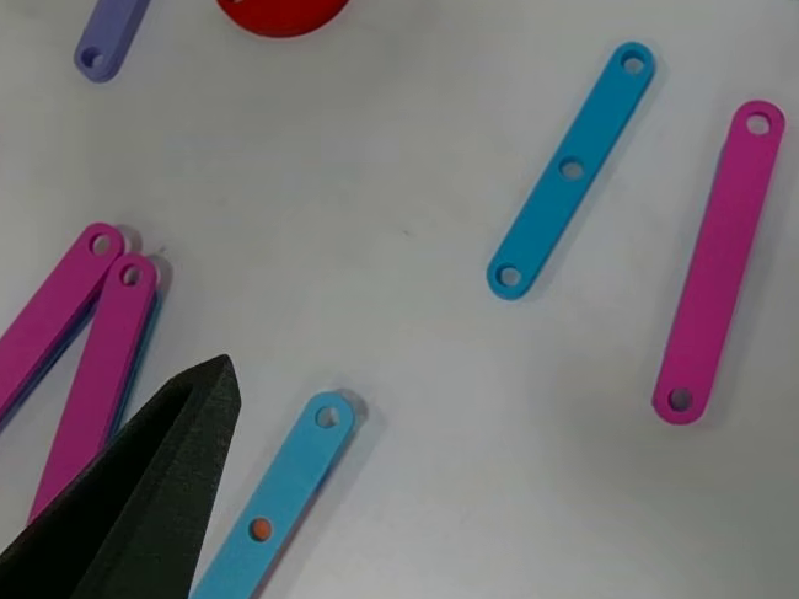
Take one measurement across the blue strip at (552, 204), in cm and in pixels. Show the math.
True size ≈ 12.0 cm
Edge pixels: (499, 295), (645, 47)
Size in pixels = sqrt((645 - 499)^2 + (295 - 47)^2) = 288 px
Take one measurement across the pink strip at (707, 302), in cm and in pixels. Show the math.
True size ≈ 13.4 cm
Edge pixels: (673, 424), (764, 100)
Size in pixels = sqrt((764 - 673)^2 + (424 - 100)^2) = 337 px
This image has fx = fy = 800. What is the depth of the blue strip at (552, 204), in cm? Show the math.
Distance from the camera = focal length * true size / size in pixels = 800 * 12.0 / 288 = 33.3 cm
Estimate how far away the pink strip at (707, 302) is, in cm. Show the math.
Distance from the camera = focal length * true size / size in pixels = 800 * 13.4 / 337 = 31.8 cm
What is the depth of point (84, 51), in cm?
35.2
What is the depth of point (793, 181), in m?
0.321
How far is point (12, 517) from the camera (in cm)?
33.1
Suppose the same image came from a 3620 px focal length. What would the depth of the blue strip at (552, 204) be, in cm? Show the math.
Distance from the camera = focal length * true size / size in pixels = 3620 * 12.0 / 288 = 150.8 cm
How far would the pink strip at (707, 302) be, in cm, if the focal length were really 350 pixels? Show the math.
Distance from the camera = focal length * true size / size in pixels = 350 * 13.4 / 337 = 13.9 cm
